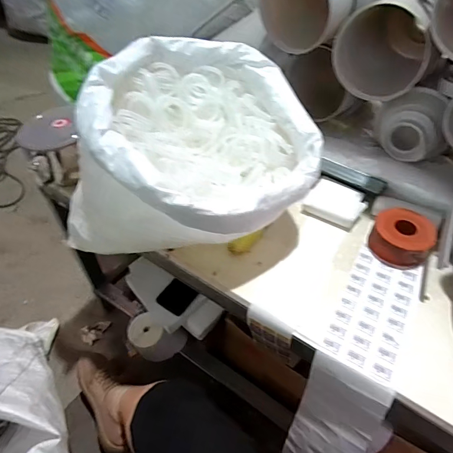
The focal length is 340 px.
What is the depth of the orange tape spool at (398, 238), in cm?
60.5
